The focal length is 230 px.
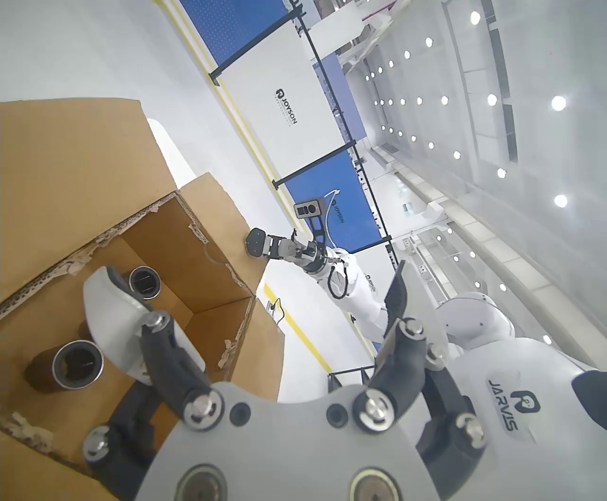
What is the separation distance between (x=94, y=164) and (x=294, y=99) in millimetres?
2748

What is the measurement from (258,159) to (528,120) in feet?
16.14

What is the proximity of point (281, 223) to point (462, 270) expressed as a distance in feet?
17.62

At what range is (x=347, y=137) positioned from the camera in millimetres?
2564

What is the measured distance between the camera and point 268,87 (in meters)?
2.41

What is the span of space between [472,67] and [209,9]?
5.10 metres

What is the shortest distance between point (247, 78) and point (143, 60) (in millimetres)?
1166

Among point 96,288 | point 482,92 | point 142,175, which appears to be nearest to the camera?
point 96,288

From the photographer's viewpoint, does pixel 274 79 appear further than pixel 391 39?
No

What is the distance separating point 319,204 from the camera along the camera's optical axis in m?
0.46

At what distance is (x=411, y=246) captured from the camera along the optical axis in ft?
20.75

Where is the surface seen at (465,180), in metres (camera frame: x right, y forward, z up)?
(4.724, 5.881, 1.993)

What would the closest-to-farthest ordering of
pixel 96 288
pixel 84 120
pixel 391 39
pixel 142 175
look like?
pixel 96 288 → pixel 84 120 → pixel 142 175 → pixel 391 39

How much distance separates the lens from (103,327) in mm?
78

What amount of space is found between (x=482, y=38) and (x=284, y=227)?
16.929 feet

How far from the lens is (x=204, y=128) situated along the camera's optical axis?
6.538 feet

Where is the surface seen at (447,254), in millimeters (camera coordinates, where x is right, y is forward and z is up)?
(4231, 5972, 9)

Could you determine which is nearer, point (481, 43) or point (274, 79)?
point (274, 79)

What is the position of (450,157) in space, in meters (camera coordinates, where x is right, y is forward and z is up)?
(4.362, 5.951, 2.630)

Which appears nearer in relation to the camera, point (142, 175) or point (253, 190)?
point (142, 175)

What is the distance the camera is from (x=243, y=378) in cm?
32.8

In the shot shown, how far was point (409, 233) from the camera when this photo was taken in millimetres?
6312

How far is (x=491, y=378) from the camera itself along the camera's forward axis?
0.32m
